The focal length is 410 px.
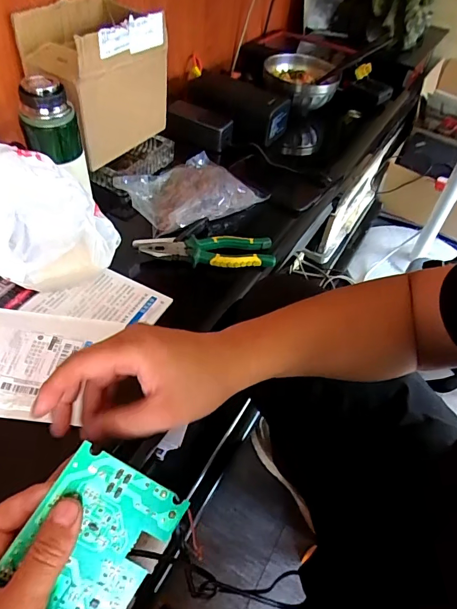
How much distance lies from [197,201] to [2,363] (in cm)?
32.9

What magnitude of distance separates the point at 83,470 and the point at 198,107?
684 millimetres

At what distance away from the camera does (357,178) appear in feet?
3.36

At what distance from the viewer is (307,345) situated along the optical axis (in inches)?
14.04

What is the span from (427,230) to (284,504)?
30.34 inches

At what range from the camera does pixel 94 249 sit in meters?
0.52

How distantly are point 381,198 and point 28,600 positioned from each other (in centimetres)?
127.5

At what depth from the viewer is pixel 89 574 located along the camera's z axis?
0.844ft

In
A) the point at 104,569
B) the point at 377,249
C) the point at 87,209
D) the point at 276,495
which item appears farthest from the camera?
the point at 377,249

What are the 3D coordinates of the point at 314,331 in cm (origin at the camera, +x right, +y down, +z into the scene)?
(7.6, 2.4, 36.3)

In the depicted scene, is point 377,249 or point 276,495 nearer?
point 276,495

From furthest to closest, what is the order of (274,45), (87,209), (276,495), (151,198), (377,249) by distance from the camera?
(377,249)
(274,45)
(276,495)
(151,198)
(87,209)

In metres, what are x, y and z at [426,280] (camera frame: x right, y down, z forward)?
(0.187, -0.023, 0.388)

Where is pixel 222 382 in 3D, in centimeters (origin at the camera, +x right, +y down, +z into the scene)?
(-0.4, 5.9, 31.3)

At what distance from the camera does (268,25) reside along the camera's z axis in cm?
104.0

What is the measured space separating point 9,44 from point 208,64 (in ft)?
1.95

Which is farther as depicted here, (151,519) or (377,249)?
(377,249)

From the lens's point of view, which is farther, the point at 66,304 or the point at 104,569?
the point at 66,304

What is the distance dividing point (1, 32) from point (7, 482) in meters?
0.66

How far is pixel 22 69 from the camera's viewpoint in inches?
22.71

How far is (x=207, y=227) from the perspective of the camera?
2.130 feet

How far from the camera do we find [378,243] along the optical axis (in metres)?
1.23

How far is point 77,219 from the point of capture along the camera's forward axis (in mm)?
462
